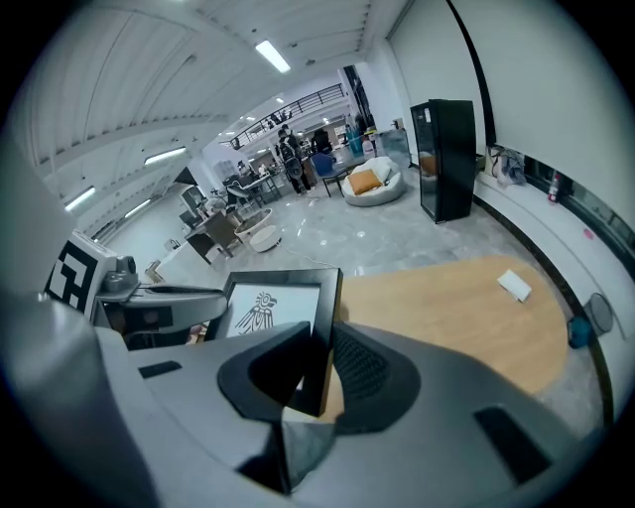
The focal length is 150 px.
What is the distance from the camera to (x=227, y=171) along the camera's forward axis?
4313 mm

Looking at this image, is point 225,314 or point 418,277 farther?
point 418,277

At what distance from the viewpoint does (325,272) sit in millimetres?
120

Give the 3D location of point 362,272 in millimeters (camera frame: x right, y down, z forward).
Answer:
(317, 168, 1158)

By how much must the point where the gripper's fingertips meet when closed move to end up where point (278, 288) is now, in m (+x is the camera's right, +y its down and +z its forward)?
(-0.034, -0.019, 0.026)

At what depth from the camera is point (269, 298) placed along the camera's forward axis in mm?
132

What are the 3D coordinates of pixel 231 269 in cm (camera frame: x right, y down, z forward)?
(-139.1, 27.9, 207.9)

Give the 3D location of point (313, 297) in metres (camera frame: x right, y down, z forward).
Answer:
(-0.008, 0.037, 0.117)

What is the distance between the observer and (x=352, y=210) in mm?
1969

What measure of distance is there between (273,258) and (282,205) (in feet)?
6.719

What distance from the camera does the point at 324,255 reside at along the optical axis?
149.9 centimetres

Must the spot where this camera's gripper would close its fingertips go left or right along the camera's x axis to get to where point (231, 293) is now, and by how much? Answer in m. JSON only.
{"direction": "left", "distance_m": 0.099}

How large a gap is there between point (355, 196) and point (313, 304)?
198.0cm

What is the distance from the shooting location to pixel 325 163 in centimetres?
241.0

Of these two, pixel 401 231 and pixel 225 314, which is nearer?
pixel 225 314

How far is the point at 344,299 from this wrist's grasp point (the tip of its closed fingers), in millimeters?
455

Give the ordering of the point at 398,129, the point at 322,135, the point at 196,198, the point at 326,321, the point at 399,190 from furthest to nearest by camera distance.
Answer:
the point at 196,198 → the point at 322,135 → the point at 398,129 → the point at 399,190 → the point at 326,321

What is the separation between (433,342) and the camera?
31.3 centimetres

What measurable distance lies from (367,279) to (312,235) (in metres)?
1.387

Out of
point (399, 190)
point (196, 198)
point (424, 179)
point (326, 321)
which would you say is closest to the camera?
point (326, 321)

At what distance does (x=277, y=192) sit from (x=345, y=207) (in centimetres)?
291.3

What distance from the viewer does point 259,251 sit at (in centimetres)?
202.7

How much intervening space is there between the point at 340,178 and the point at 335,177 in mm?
1013

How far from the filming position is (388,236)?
4.397 feet

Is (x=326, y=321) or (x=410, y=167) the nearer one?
(x=326, y=321)

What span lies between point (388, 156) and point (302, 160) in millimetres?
2008

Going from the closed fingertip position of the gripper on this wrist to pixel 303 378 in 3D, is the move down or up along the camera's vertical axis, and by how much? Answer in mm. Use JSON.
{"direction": "down", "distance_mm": 42}
